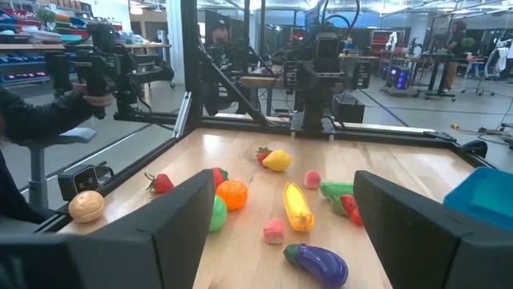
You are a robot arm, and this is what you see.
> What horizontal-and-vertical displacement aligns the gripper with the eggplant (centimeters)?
right by 5.7 / down by 16.6
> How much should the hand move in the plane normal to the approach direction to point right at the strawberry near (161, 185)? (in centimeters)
left by 17.4 / down by 16.7
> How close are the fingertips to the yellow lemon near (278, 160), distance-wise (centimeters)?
42.4
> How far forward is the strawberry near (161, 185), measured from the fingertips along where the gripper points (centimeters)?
29.7
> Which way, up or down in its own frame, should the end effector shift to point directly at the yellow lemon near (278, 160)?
down
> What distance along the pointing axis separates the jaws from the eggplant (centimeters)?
12.9
